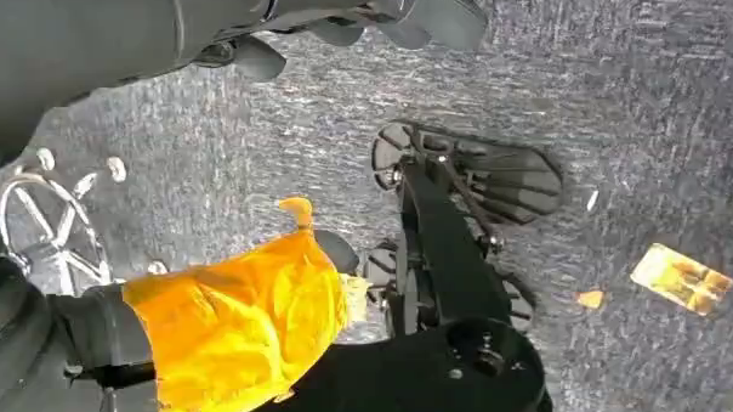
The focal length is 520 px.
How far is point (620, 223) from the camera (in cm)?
59.2
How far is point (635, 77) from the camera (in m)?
0.545
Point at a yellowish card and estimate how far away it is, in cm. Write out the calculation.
Position in the image: (682, 277)
Opposite edges: (671, 300), (692, 259)
Size in the image = √((692 − 671)² + (300 − 259)²) = 46 px
True size ≈ 5.4 cm
Distance = focal length × true size / size in the image = 520 × 5.4 / 46 = 61.0 cm
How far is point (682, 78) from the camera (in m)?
0.525
